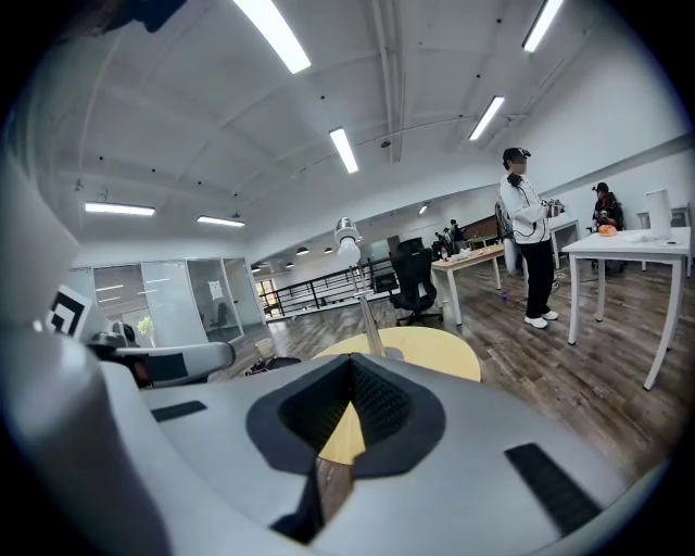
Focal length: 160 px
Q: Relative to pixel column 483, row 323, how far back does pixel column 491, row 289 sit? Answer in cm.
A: 78cm
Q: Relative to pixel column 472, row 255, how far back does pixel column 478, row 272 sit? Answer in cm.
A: 186cm
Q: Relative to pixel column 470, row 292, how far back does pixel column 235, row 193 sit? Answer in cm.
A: 97cm
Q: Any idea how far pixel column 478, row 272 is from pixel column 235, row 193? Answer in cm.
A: 675cm
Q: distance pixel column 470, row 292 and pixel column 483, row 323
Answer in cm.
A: 122cm
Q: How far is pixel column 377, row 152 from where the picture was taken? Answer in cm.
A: 342cm
